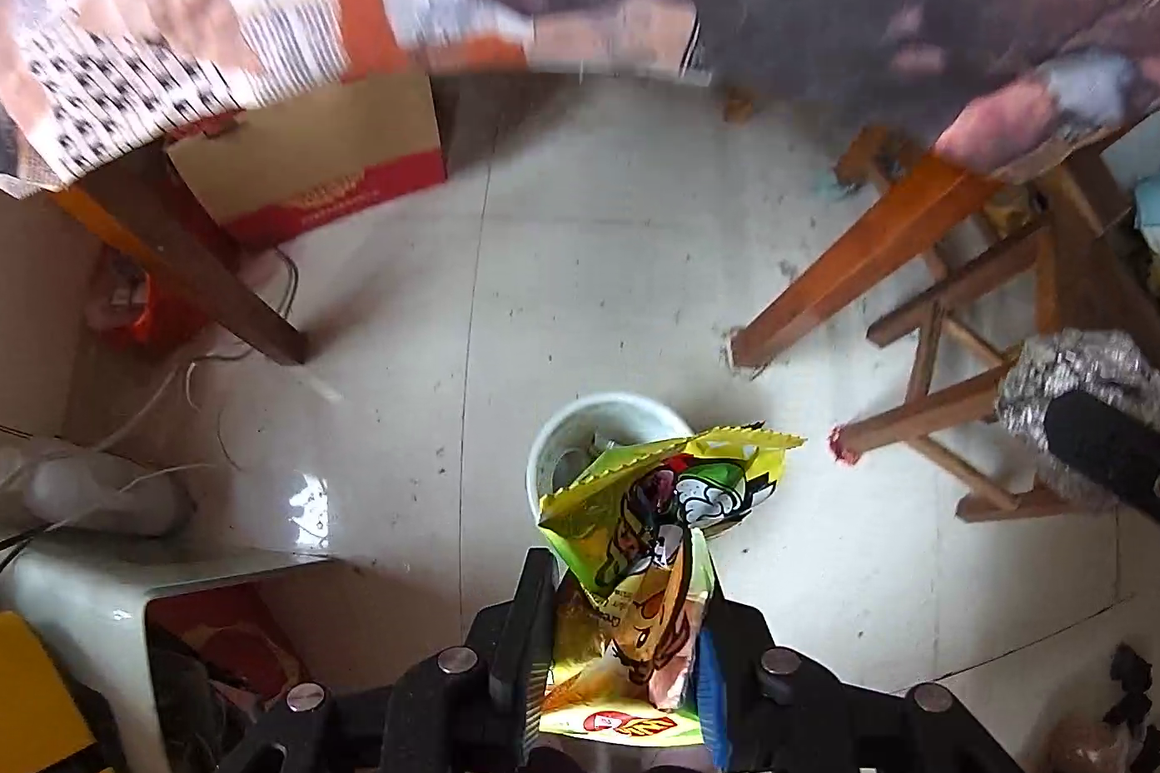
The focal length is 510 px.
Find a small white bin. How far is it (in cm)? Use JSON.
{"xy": [570, 441], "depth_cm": 56.6}
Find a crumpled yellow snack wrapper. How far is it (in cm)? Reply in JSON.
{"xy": [661, 516], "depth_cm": 10.8}
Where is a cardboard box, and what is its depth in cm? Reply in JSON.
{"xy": [320, 157], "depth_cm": 53.7}
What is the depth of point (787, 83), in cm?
19.3
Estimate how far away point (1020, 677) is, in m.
0.756
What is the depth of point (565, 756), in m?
0.562
